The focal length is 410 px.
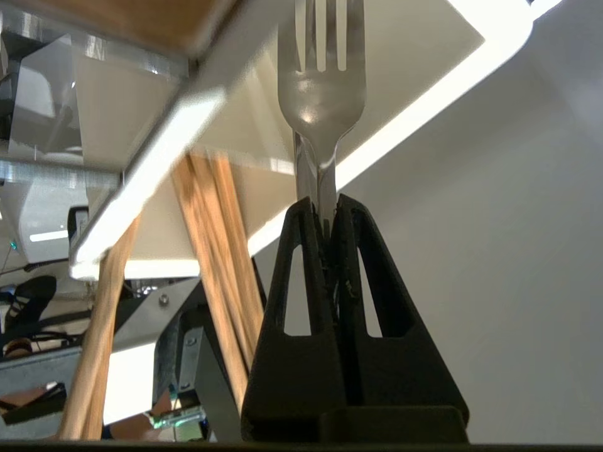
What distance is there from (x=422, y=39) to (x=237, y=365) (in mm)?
161

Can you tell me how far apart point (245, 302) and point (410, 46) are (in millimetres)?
131

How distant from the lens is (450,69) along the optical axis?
0.518ft

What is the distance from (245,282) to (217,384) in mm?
277

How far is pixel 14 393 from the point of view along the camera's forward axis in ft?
1.18

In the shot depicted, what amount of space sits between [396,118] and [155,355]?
13.74 inches

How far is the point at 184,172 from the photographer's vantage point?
7.55 inches

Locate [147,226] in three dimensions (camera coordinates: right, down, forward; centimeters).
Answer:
(-7.2, 0.0, 18.7)

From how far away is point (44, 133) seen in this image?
0.54 meters

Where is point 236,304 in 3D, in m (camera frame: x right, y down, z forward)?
(-0.031, 0.037, 0.188)

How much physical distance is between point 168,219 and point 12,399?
0.32 meters

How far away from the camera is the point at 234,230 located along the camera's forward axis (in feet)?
0.62

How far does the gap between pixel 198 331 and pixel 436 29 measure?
13.87 inches

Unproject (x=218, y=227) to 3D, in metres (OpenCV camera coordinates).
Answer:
(-0.039, 0.001, 0.188)

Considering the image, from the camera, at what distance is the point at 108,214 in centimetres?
14.4

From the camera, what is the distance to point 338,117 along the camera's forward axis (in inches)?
5.22

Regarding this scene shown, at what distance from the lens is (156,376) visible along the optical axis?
435mm

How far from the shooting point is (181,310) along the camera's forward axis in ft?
1.36
